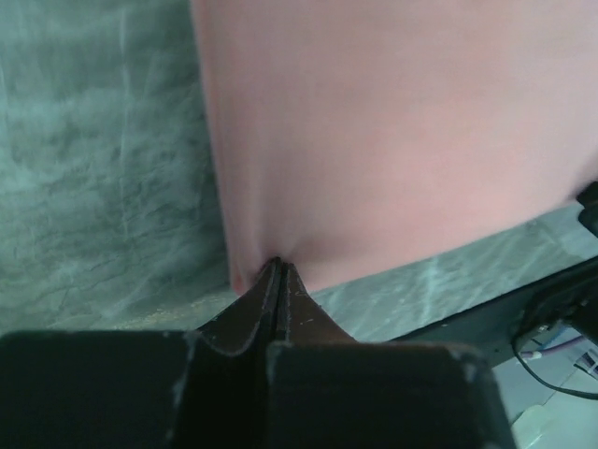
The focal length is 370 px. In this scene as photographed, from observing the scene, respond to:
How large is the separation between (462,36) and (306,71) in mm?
60

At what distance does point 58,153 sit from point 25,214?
21mm

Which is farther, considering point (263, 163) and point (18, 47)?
point (263, 163)

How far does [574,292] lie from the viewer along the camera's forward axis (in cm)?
35.9

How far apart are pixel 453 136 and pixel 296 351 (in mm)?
143

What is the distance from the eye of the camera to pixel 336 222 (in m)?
0.152

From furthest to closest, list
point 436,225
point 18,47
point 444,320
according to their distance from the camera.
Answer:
point 444,320 → point 436,225 → point 18,47

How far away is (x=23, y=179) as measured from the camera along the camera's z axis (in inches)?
3.76

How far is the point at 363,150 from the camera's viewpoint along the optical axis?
0.137 meters

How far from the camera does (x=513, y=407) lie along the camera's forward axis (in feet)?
2.044

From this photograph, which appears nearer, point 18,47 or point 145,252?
point 18,47

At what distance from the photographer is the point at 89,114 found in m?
0.094

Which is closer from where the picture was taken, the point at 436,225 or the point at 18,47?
the point at 18,47

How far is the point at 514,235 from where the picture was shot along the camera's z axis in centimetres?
24.7

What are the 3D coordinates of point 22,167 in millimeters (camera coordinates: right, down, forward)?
(-71, -15, 94)

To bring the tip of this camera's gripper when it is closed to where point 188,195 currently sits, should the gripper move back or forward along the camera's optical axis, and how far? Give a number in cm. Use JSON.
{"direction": "back", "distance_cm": 2.9}

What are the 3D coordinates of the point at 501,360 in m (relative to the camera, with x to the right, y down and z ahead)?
(0.223, 0.146, 0.396)

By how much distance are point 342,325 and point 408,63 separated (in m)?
0.143

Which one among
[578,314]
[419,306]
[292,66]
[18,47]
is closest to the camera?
[18,47]

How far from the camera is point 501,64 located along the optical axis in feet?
0.457

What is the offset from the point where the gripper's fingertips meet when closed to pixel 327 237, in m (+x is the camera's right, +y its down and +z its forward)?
(0.018, -0.013, 0.005)

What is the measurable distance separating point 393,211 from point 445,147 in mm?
34

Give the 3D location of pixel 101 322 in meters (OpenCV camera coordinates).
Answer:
(-0.072, 0.035, 0.132)

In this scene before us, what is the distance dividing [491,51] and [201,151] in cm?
11.2

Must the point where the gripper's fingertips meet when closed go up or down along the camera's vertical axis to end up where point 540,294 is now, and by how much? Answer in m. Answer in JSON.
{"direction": "down", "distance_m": 0.044}

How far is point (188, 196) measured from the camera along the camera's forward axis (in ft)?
0.395

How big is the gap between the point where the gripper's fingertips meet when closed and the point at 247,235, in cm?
2.3
